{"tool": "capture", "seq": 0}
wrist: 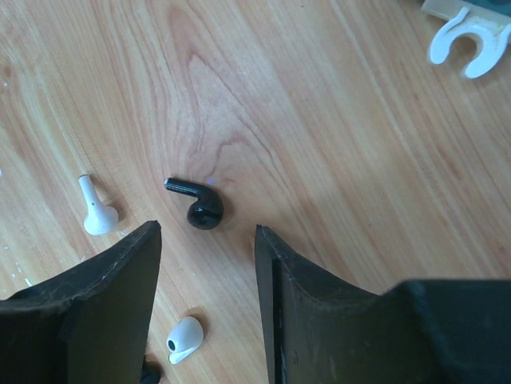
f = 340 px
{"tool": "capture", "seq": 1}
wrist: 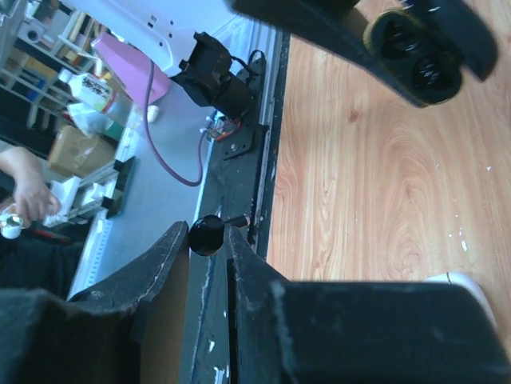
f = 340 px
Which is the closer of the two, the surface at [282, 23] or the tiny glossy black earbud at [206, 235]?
tiny glossy black earbud at [206, 235]
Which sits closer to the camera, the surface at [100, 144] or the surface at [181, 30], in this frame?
surface at [181, 30]
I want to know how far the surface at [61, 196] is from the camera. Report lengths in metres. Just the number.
1.00
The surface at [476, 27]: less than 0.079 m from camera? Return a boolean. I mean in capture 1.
False
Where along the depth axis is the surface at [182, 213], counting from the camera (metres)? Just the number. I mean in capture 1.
0.61
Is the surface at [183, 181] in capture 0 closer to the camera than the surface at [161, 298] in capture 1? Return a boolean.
False
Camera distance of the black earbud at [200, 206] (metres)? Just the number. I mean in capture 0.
0.15
